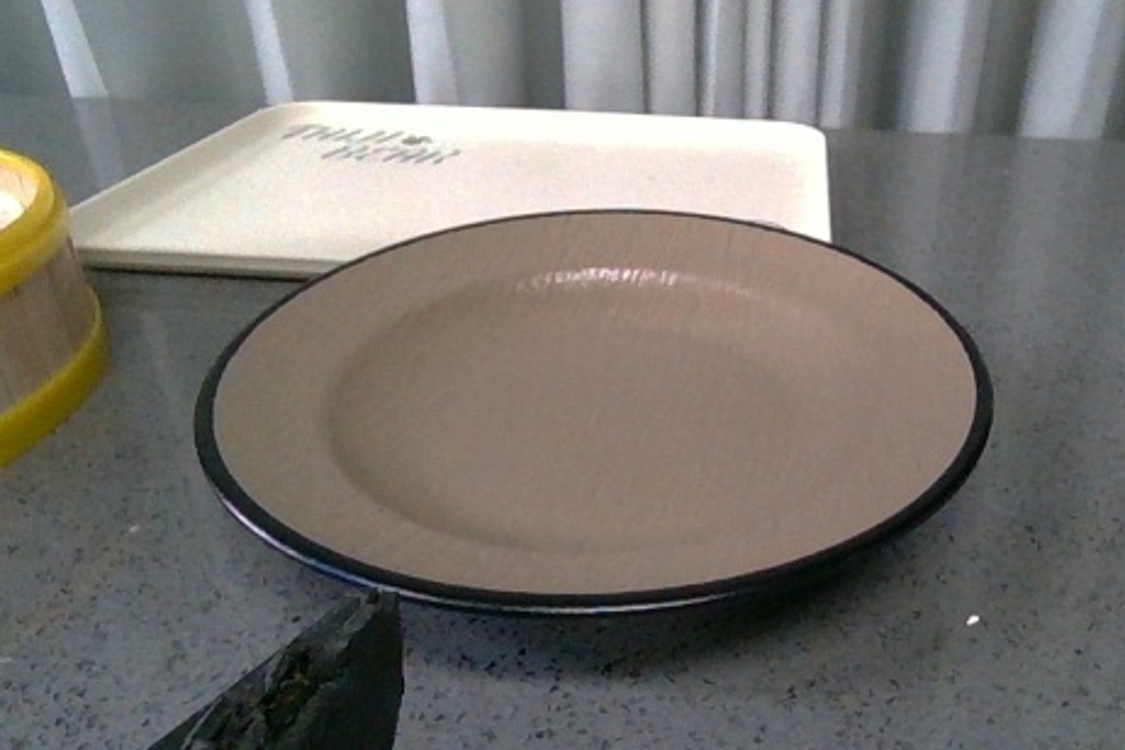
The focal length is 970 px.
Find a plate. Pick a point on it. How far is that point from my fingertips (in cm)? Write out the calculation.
Where the fingertips would meet: pixel (773, 619), depth ≈ 10.0 cm
Plate: pixel (580, 412), depth ≈ 31.0 cm
Ahead = object depth - fingertip depth = 31.0 - 10.0 = 21.0 cm
Right of the fingertips ≈ -4.5 cm
Down from the fingertips ≈ -1.9 cm
Total distance = sqrt(ahead^2 + right^2 + down^2) = sqrt(21.0^2 + (-4.5)^2 + (-1.9)^2) = 21.6 cm
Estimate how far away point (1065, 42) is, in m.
0.665
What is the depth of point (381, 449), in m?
0.281
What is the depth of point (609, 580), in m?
0.205
